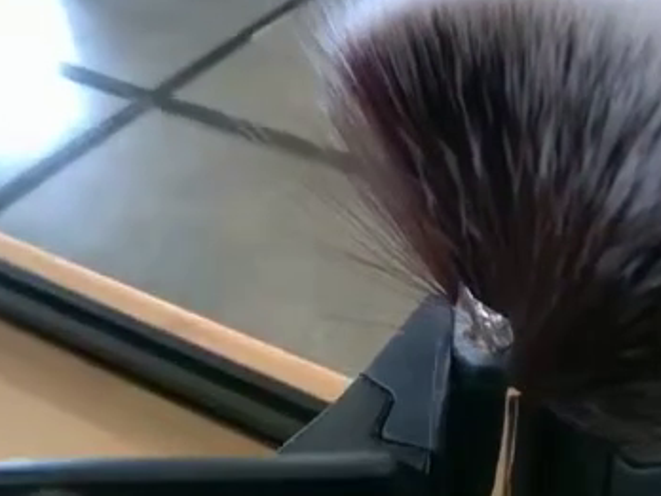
- Point (196, 244) or the fluffy dark-bristled brush at (559, 168): which one is nearer the camera?
- the fluffy dark-bristled brush at (559, 168)
- distance from camera to point (10, 130)?
- 6.3 ft
- Compare the depth of point (287, 122) and point (173, 50). Which is farther?
- point (173, 50)
- Need the camera-distance difference: point (71, 6) minus point (251, 257).
- 3.3 ft
- What is the true 3D distance from the fluffy dark-bristled brush at (559, 168) to point (10, 130)?
- 6.9 ft
